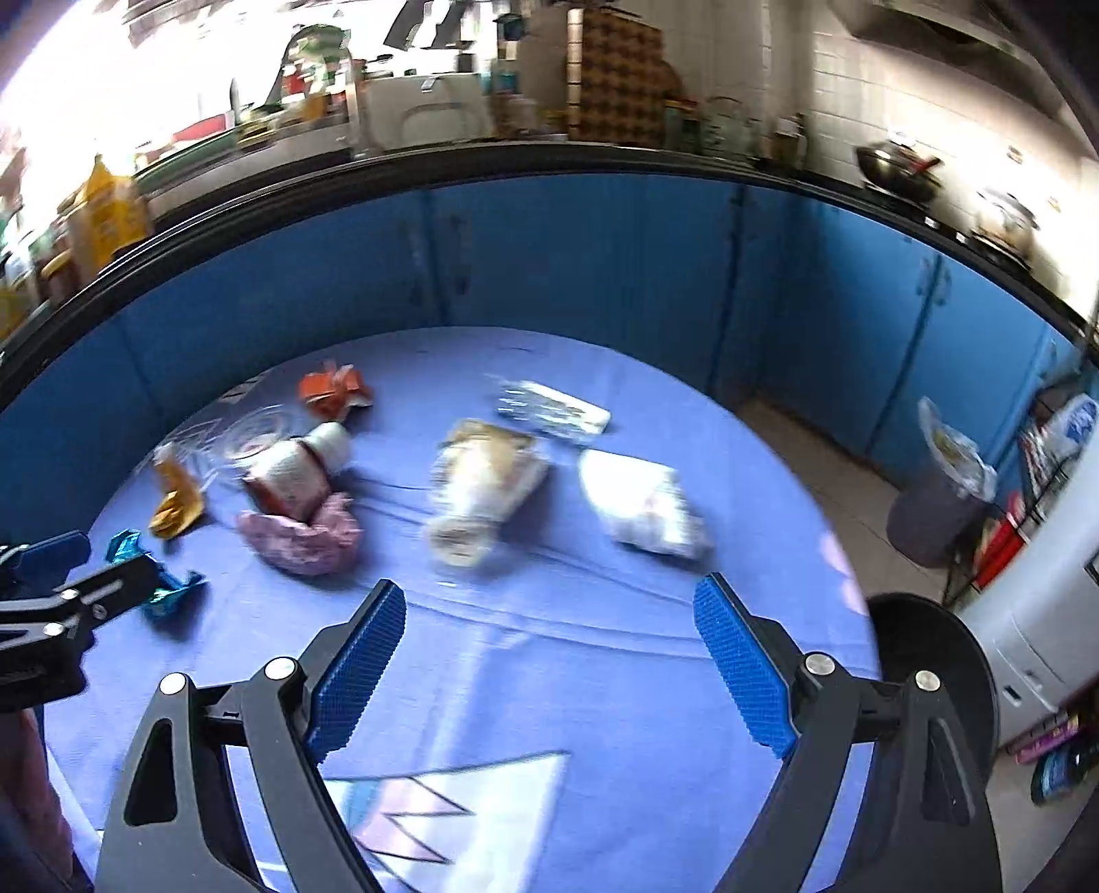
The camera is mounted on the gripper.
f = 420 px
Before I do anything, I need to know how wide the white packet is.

0.077m

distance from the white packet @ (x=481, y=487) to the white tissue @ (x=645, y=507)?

0.079m

